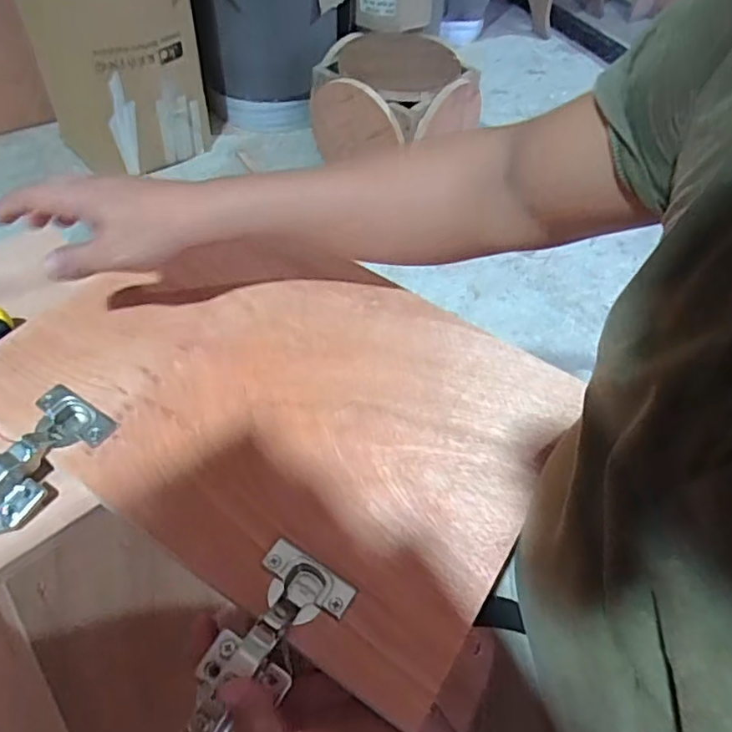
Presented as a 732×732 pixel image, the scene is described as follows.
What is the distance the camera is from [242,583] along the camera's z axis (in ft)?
1.26

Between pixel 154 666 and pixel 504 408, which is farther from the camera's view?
pixel 154 666

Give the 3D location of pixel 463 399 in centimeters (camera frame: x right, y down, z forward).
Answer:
(7.8, 2.6, 46.5)

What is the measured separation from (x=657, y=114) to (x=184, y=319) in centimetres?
37.8

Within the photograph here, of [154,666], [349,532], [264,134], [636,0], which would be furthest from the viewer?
[636,0]

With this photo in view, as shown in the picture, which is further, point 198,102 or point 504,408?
point 198,102

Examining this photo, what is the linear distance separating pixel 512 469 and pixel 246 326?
0.24 meters

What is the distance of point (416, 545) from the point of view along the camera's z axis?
394mm

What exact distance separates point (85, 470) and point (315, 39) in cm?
149.5

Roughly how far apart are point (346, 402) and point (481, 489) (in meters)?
0.12

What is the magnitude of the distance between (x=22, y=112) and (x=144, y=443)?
59.87 inches

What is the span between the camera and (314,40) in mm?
1572

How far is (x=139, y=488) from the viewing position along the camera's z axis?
16.16 inches

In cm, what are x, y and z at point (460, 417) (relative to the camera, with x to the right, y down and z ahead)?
(7.4, 4.0, 45.4)

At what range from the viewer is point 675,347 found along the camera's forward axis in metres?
0.24

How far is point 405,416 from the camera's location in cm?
45.3

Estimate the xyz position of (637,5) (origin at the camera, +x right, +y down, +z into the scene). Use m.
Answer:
(1.080, -1.436, 2.237)

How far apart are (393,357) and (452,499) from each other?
0.428 ft

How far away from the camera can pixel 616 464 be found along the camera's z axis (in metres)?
0.27

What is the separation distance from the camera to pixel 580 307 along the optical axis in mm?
1266

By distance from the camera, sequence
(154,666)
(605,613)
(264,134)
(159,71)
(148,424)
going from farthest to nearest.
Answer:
(264,134) > (159,71) > (154,666) > (148,424) > (605,613)

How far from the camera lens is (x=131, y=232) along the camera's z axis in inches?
17.05
